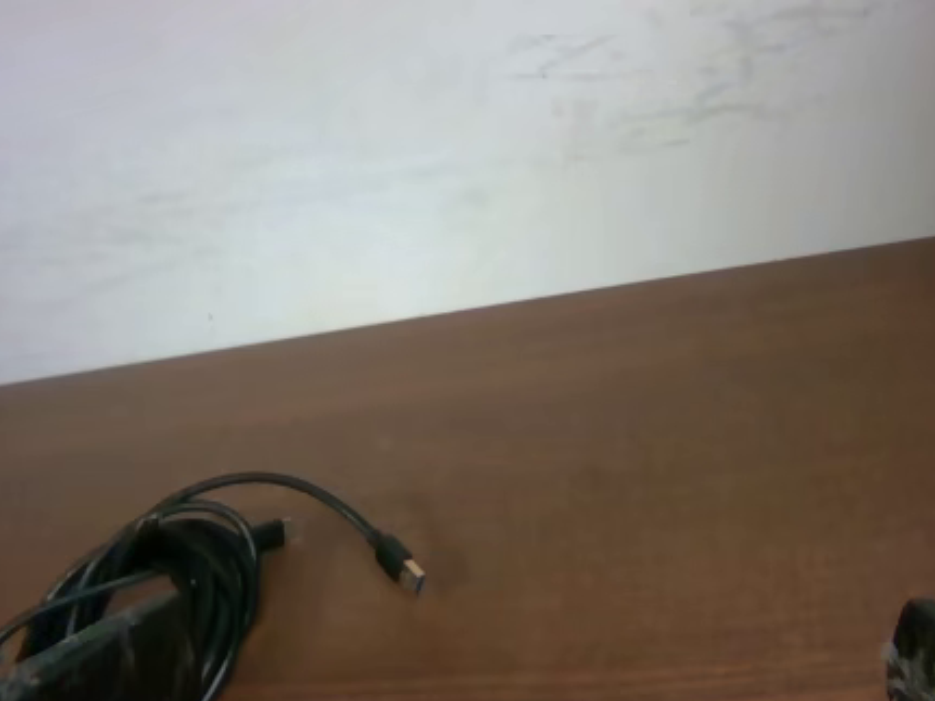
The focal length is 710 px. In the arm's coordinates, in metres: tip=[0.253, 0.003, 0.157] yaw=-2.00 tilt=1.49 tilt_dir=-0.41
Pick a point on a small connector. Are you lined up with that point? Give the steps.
Small connector: pixel (400, 565)
Going straight down, the gripper lands: below the image
Error right in the image ≈ -0.104 m
Error up in the image ≈ 0.196 m
Image right, in the arm's axes = (cos(yaw), sin(yaw)) = (cos(-2.00), sin(-2.00)) = (-0.416, -0.909)
Image up, in the arm's axes = (-sin(yaw), cos(yaw)) = (0.909, -0.416)
Move = error right × image right + error up × image up = -0.104 × (-0.416, -0.909) + 0.196 × (0.909, -0.416) = (0.221, 0.013) m
Target = tip + move = (0.253, 0.003) + (0.221, 0.013) = (0.474, 0.016) m
Length of the move = √(0.221² + 0.013²) = 0.221 m
Lined up (within 0.02 m)? 0.221 ≥ 0.02, so no
